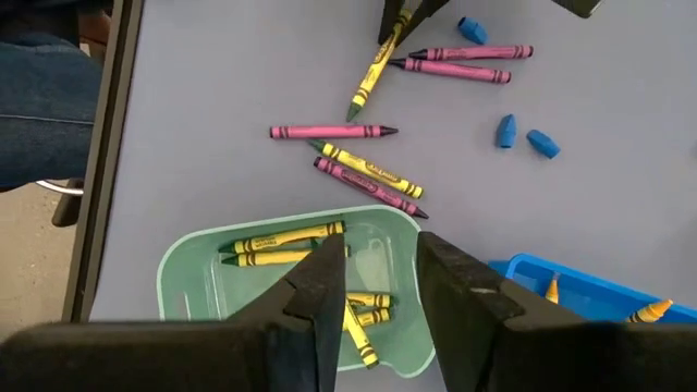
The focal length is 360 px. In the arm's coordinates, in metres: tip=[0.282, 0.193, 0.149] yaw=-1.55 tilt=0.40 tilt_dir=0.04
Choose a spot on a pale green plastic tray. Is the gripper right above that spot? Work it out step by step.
Pale green plastic tray: pixel (207, 289)
Where the gripper would land: (364, 226)
Offset right in the image: about -0.111 m
Offset up in the image: about -0.045 m
Image right, in the arm's axes = (cos(yaw), sin(yaw)) = (cos(-1.55), sin(-1.55)) = (0.021, -1.000)
Image up, in the arm's axes = (-sin(yaw), cos(yaw)) = (1.000, 0.021)
Move = offset right * image right + offset up * image up = -0.111 * (0.021, -1.000) + (-0.045) * (1.000, 0.021) = (-0.047, 0.110) m
Target = tip + move = (0.282, 0.193) + (-0.047, 0.110) = (0.235, 0.303) m
Length of the move = sqrt((-0.047)^2 + 0.110^2) = 0.120 m
Lined up (within 0.02 m)? 0.120 >= 0.02, so no
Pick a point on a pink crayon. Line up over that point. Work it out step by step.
Pink crayon: pixel (325, 164)
Where the gripper would land: (364, 226)
Offset right in the image: about -0.028 m
Offset up in the image: about 0.044 m
Image right, in the arm's axes = (cos(yaw), sin(yaw)) = (cos(-1.55), sin(-1.55)) = (0.021, -1.000)
Image up, in the arm's axes = (-sin(yaw), cos(yaw)) = (1.000, 0.021)
Move = offset right * image right + offset up * image up = -0.028 * (0.021, -1.000) + 0.044 * (1.000, 0.021) = (0.043, 0.029) m
Target = tip + move = (0.282, 0.193) + (0.043, 0.029) = (0.325, 0.222) m
Length of the move = sqrt(0.043^2 + 0.029^2) = 0.052 m
Already lined up (within 0.02 m)? 0.052 >= 0.02, so no
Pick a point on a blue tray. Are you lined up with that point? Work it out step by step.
Blue tray: pixel (618, 298)
Where the gripper would land: (364, 226)
Offset right in the image: about 0.163 m
Offset up in the image: about -0.044 m
Image right, in the arm's axes = (cos(yaw), sin(yaw)) = (cos(-1.55), sin(-1.55)) = (0.021, -1.000)
Image up, in the arm's axes = (-sin(yaw), cos(yaw)) = (1.000, 0.021)
Move = offset right * image right + offset up * image up = 0.163 * (0.021, -1.000) + (-0.044) * (1.000, 0.021) = (-0.041, -0.164) m
Target = tip + move = (0.282, 0.193) + (-0.041, -0.164) = (0.241, 0.029) m
Length of the move = sqrt((-0.041)^2 + (-0.164)^2) = 0.169 m
Lined up (within 0.02 m)? 0.169 >= 0.02, so no
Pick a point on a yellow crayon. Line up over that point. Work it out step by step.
Yellow crayon: pixel (386, 50)
Where the gripper would land: (364, 226)
Offset right in the image: about 0.015 m
Offset up in the image: about 0.127 m
Image right, in the arm's axes = (cos(yaw), sin(yaw)) = (cos(-1.55), sin(-1.55)) = (0.021, -1.000)
Image up, in the arm's axes = (-sin(yaw), cos(yaw)) = (1.000, 0.021)
Move = offset right * image right + offset up * image up = 0.015 * (0.021, -1.000) + 0.127 * (1.000, 0.021) = (0.127, -0.012) m
Target = tip + move = (0.282, 0.193) + (0.127, -0.012) = (0.409, 0.181) m
Length of the move = sqrt(0.127^2 + (-0.012)^2) = 0.128 m
Already lined up (within 0.02 m)? 0.128 >= 0.02, so no
